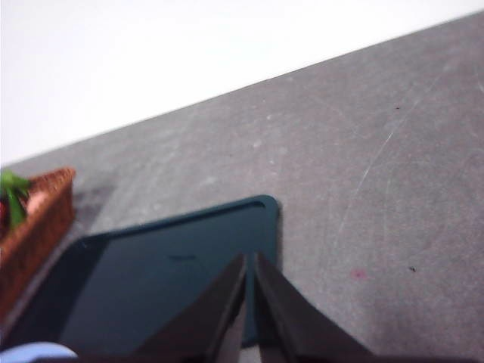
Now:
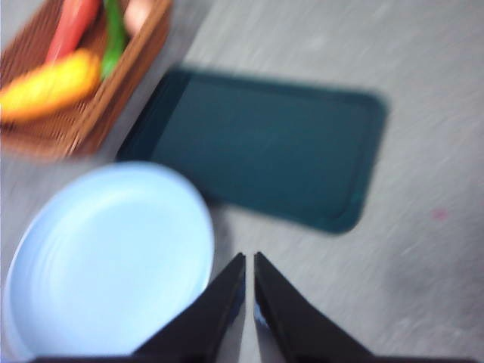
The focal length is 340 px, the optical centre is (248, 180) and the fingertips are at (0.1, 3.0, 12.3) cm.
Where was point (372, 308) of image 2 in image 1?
out of view
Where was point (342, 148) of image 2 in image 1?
[244, 248]
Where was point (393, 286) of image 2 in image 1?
out of view
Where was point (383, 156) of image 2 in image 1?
[285, 244]
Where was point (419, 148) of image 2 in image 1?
[315, 226]
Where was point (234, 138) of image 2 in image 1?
[134, 277]
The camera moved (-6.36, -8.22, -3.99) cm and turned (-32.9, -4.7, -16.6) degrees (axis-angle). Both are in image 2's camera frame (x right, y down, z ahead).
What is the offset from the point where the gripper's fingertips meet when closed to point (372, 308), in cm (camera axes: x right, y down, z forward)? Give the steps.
In image 1: out of view, so can't triangulate
Depth ≈ 26.9 cm
Right of the camera = (x − centre x) × depth / focal length = (372 − 248) × 26.9 / 340 = 9.8 cm
Down from the camera = (y − centre y) × depth / focal length = (308 − 180) × 26.9 / 340 = 10.1 cm
From the fingertips = (right, down, depth) − fingertips = (9.8, 10.1, 26.9) − (0.1, 3.0, 12.3) = (9.7, 7.1, 14.6) cm
Between the fingers? no
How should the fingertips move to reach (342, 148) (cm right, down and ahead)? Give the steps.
In image 1: (244, 248)
Lens distortion: small
With the camera's turn undone = (244, 248) rotated by (32.9, 4.7, 16.6) degrees = (282, 48)
Disparity in y = 48 − 148 = -100 px
Pixels from centre = 48 − 180 = -132 px
Depth = (focal length × move down − pixels from centre × move ahead) / disparity = (340 × (-8.22) − (-132) × (-3.99)) / (-100) = (-2794.8 − 526.68) / (-100) = -3321.48 / (-100) = 33.2 cm
Right of the camera = (x − centre x) × depth / focal length = (342 − 248) × 33.2 / 340 = 9.2 cm
Down from the camera = (y − centre y) × depth / focal length = (148 − 180) × 33.2 / 340 = -3.1 cm
From the fingertips = (right, down, depth) − fingertips = (9.2, -3.1, 33.2) − (0.1, 3.0, 12.3) = (9.1, -6.1, 20.9) cm
Between the fingers? no
